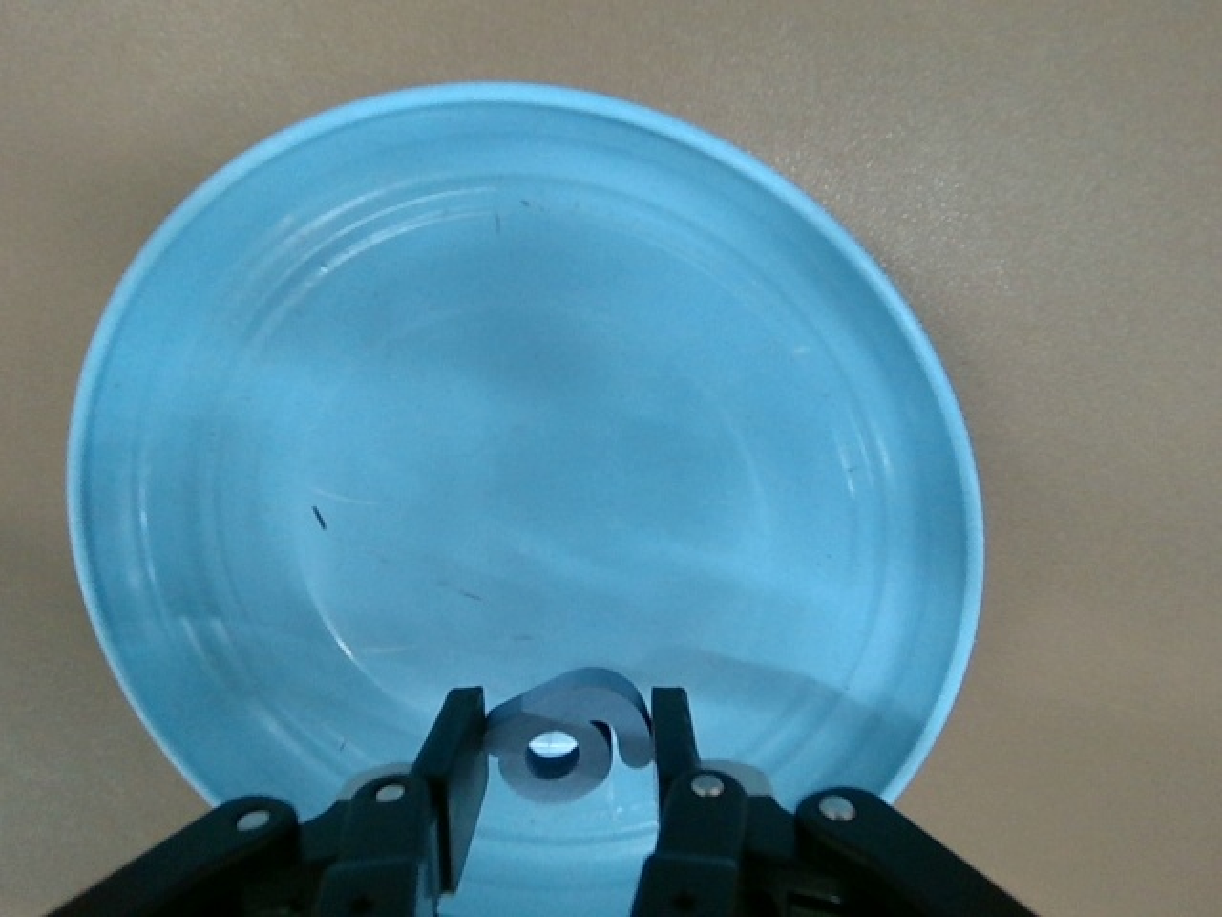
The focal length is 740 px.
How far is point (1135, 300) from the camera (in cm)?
15.3
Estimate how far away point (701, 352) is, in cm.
16.0
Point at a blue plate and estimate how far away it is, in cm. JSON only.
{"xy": [289, 383], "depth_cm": 17.2}
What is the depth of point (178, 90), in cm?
16.1
